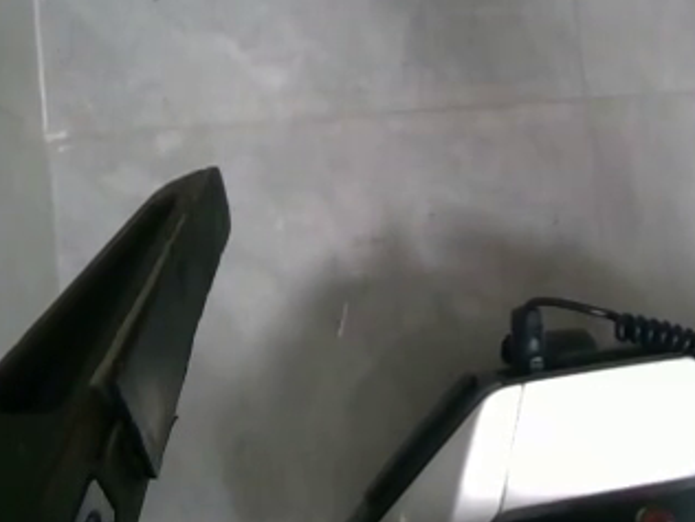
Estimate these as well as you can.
Of the two, the point at (513, 509) and the point at (9, 225), the one nearest the camera is the point at (513, 509).
The range from the camera to the point at (687, 241) is 788 mm.
In this image, the depth of the point at (139, 64) is roughly 773 mm.
